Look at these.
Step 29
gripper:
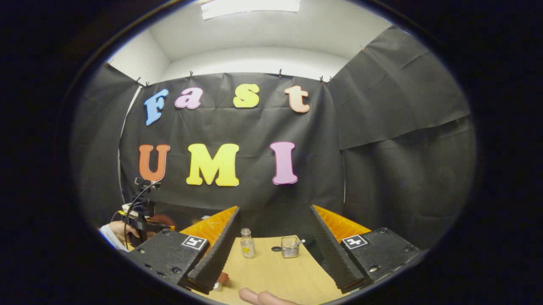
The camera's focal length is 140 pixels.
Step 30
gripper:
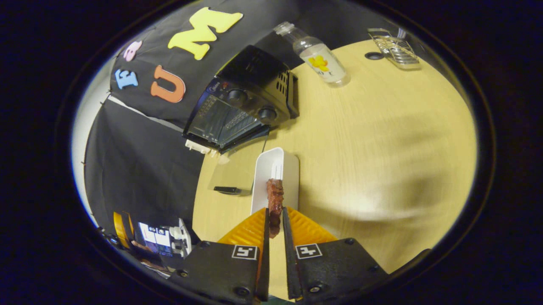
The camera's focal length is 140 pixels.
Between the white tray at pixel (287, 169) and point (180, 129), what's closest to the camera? The white tray at pixel (287, 169).
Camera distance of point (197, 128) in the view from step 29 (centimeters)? Approx. 81.9 cm.
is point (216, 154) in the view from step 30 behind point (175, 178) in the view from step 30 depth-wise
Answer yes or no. No.
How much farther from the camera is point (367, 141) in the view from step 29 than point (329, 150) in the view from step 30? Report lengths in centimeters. 45.8 cm.
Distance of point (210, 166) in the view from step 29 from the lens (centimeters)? Approx. 79.1 cm.
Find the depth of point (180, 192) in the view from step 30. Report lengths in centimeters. Approx. 100.9 cm.
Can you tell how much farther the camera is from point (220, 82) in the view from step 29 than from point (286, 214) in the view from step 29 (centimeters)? Approx. 12.6 cm.
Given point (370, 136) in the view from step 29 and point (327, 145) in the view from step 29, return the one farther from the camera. Point (327, 145) in the view from step 29.
